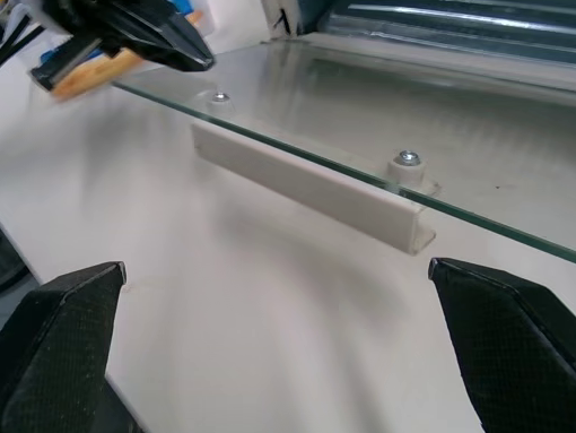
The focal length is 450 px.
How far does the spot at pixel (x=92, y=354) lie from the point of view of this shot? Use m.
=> 0.080
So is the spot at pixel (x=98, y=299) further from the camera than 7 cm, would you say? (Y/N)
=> Y
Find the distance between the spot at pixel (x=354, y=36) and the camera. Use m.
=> 0.289
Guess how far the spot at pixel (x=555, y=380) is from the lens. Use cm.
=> 6.4
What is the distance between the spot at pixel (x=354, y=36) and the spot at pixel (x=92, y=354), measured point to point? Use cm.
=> 26.3
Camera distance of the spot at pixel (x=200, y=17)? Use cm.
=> 43.7
